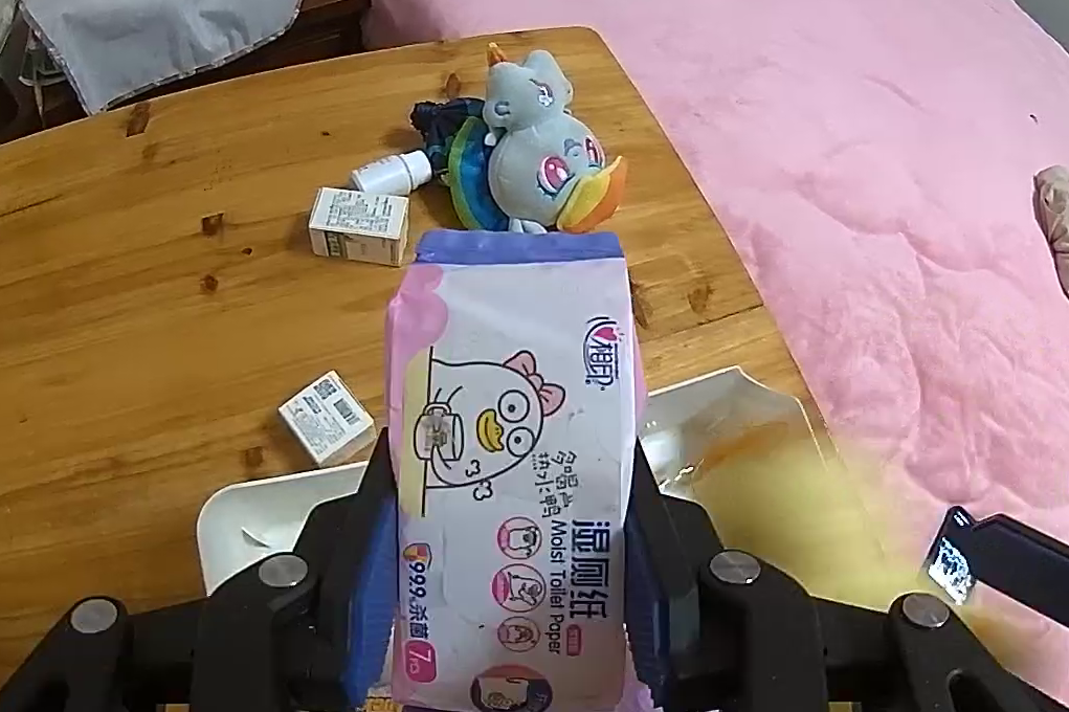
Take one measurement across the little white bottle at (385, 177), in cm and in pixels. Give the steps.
True span ≈ 5.3 cm
Opposite edges: (352, 184), (431, 169)
Span in the image = √((431 - 352)² + (184 - 169)²) = 80 px
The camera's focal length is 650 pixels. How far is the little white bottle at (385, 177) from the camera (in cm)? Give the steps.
Depth = focal length × true span / span in the image = 650 × 5.3 / 80 = 43.1 cm
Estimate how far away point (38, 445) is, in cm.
31.1
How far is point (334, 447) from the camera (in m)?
0.312
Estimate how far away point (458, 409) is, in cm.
10.1
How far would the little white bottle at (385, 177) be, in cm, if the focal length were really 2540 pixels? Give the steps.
Depth = focal length × true span / span in the image = 2540 × 5.3 / 80 = 168.3 cm
